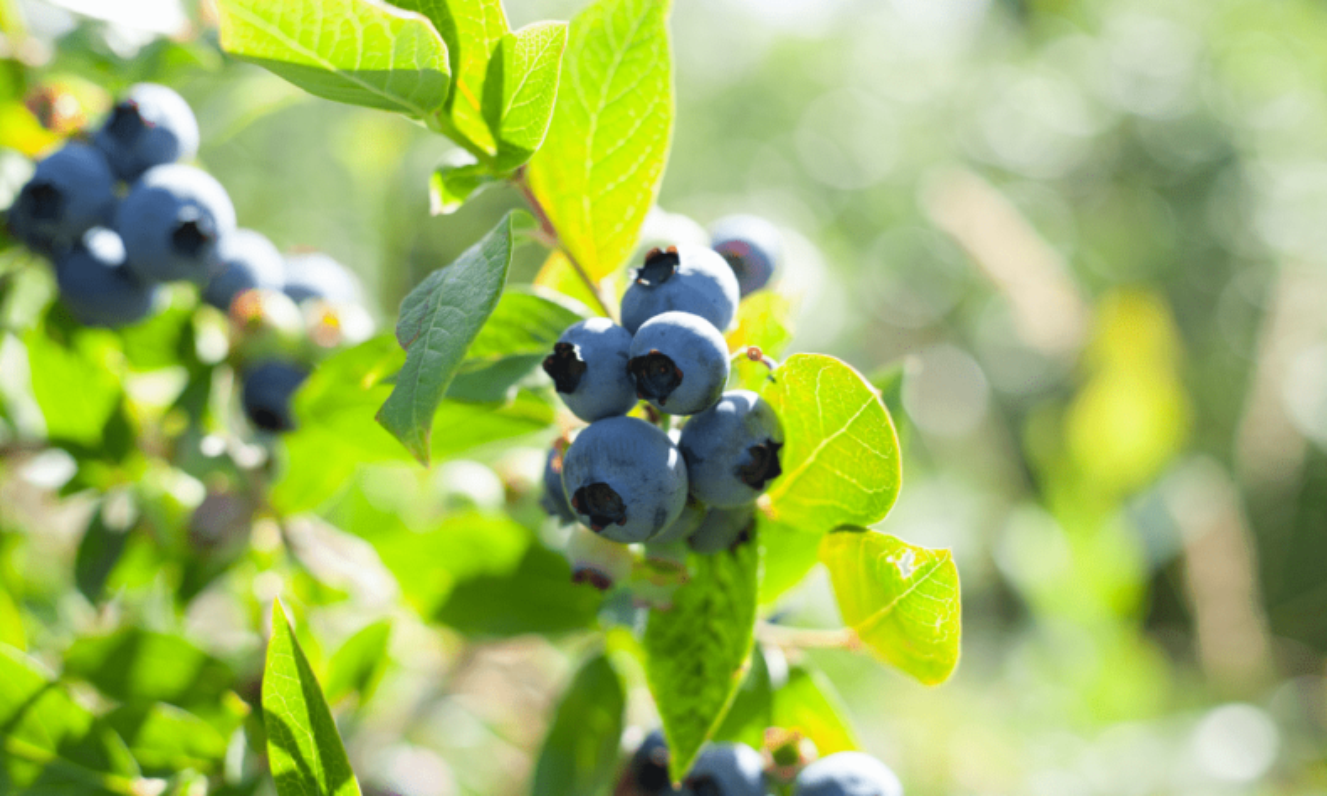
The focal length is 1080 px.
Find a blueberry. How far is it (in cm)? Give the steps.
Location: (625, 479)
Endpoints: (580, 434), (669, 523)
Size in pixels = sqrt((669 - 580)**2 + (523 - 434)**2) = 126 px
Physical size ~ 1.5 cm
Distance from the camera = focal length * physical size / size in pixels = 1080 * 1.5 / 126 = 12.9 cm
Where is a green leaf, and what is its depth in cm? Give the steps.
Location: (442, 335)
Endpoints: (395, 435), (509, 214)
Size in pixels = sqrt((509 - 395)**2 + (435 - 214)**2) = 249 px
Physical size ~ 2.7 cm
Distance from the camera = focal length * physical size / size in pixels = 1080 * 2.7 / 249 = 11.7 cm
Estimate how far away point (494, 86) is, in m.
0.131
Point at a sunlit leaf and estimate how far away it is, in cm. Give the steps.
Location: (832, 447)
Endpoints: (815, 355), (845, 524)
Size in pixels = sqrt((845 - 815)**2 + (524 - 355)**2) = 172 px
Physical size ~ 2.1 cm
Distance from the camera = focal length * physical size / size in pixels = 1080 * 2.1 / 172 = 13.2 cm
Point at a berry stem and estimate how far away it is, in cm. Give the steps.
Location: (558, 240)
Endpoints: (514, 175), (615, 321)
Size in pixels = sqrt((615 - 514)**2 + (321 - 175)**2) = 178 px
Physical size ~ 2.4 cm
Distance from the camera = focal length * physical size / size in pixels = 1080 * 2.4 / 178 = 14.6 cm
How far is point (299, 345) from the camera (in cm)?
18.4
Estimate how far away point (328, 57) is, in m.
0.122
